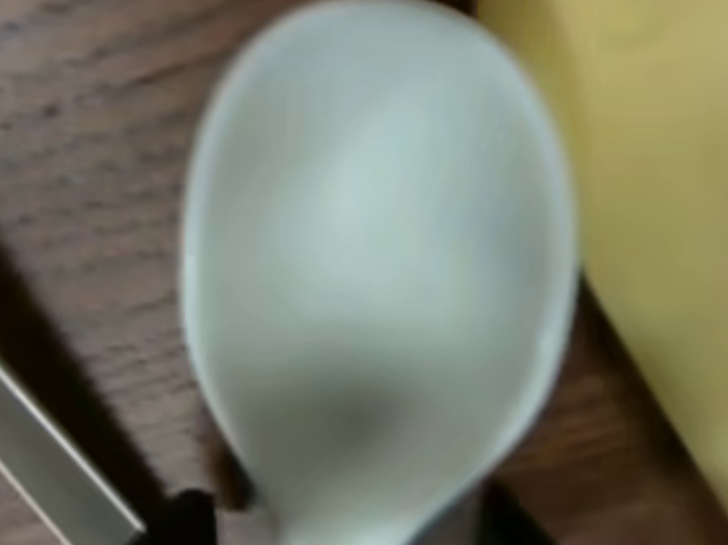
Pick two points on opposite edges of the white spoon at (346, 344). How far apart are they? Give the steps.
Physical span: about 3.4 cm
Edges: (189, 344), (562, 344)
Span in pixels = 562 - 189 = 373 px
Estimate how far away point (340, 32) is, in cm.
6.5
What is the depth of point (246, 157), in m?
0.07
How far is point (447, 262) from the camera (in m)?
0.07
